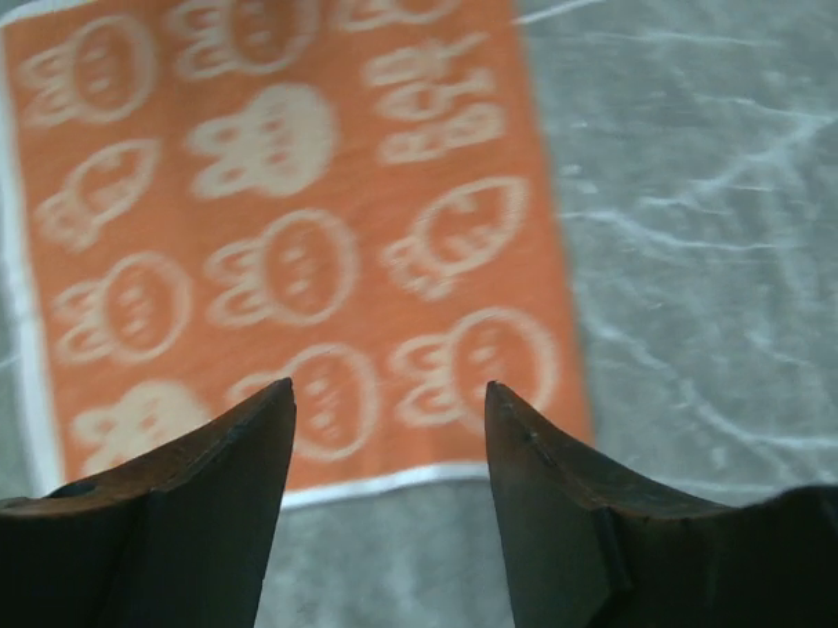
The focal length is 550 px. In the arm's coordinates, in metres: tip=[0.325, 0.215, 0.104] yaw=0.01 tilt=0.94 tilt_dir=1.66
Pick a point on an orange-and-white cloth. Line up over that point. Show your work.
Orange-and-white cloth: at (256, 192)
Where the gripper would land: (417, 383)
Gap right in the picture ≈ -0.072 m
Gap up in the picture ≈ 0.085 m
Picture right, in the arm's axes = (cos(yaw), sin(yaw)) = (cos(0.01), sin(0.01)) = (1.000, 0.010)
Picture up, in the arm's axes = (-sin(yaw), cos(yaw)) = (-0.010, 1.000)
Move = gap right × picture right + gap up × picture up = -0.072 × (1.000, 0.010) + 0.085 × (-0.010, 1.000) = (-0.073, 0.084) m
New position = tip + move = (0.325, 0.215) + (-0.073, 0.084) = (0.252, 0.299) m
Distance to move = √((-0.073)² + 0.084²) = 0.111 m
Lined up before the move (within 0.02 m)? 0.111 ≥ 0.02, so no
